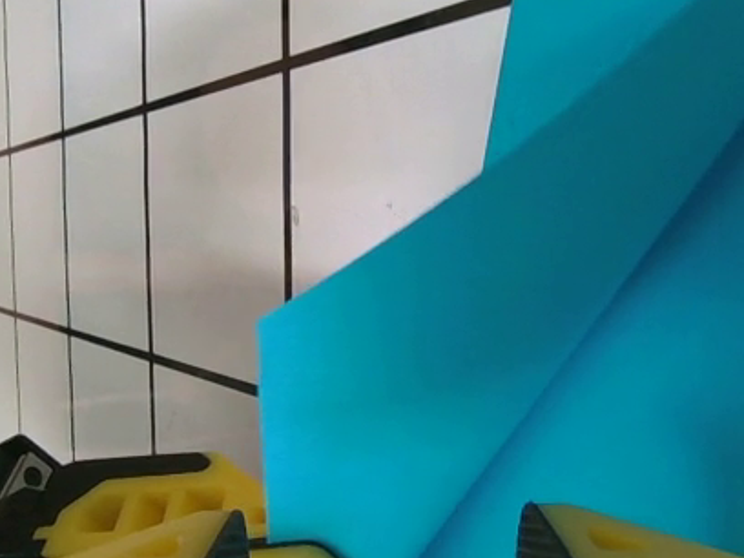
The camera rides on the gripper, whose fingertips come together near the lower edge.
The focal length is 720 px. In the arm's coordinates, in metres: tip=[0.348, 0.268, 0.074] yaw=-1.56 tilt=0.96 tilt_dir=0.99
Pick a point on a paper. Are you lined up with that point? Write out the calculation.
Paper: pixel (666, 343)
Going straight down, the gripper lands at: (611, 473)
Error right in the picture ≈ 0.011 m
Error up in the picture ≈ 0.024 m
Picture right, in the arm's axes = (cos(yaw), sin(yaw)) = (cos(-1.56), sin(-1.56)) = (0.011, -1.000)
Picture up, in the arm's axes = (-sin(yaw), cos(yaw)) = (1.000, 0.011)
Move = error right × picture right + error up × picture up = 0.011 × (0.011, -1.000) + 0.024 × (1.000, 0.011) = (0.024, -0.011) m
New position = tip + move = (0.348, 0.268) + (0.024, -0.011) = (0.372, 0.257) m
Distance to move = √(0.024² + (-0.011)²) = 0.026 m
Lined up (within 0.02 m)? 0.026 ≥ 0.02, so no
